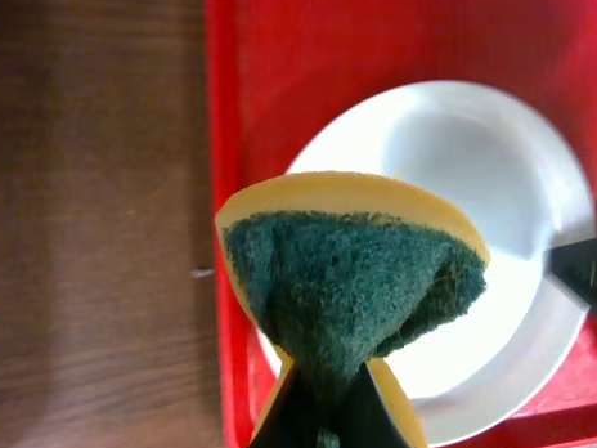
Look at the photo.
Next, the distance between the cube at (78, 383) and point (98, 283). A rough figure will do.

I don't see the cube anywhere in the frame.

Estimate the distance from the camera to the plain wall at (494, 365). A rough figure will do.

I can't answer that: there isn't a plain wall in the photo.

i need the depth for point (317, 390)
A rough figure will do.

8 cm

Tell me the distance from the camera to the yellow-green sponge at (351, 272). A rough figure will do.

8 cm

